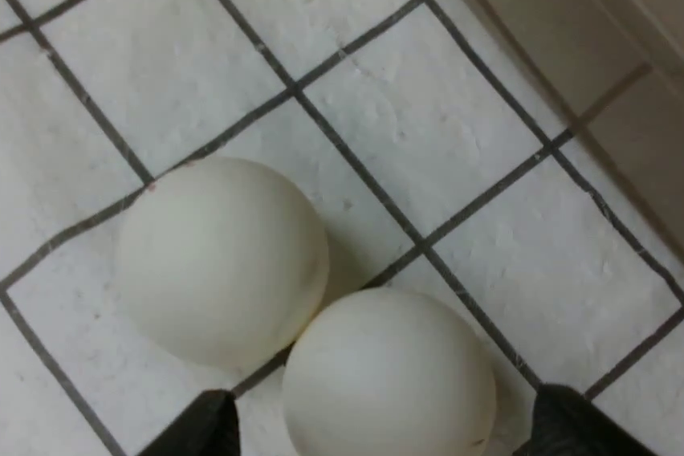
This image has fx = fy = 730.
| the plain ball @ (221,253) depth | 12.3 centimeters |
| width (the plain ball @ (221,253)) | 3.8 centimeters |
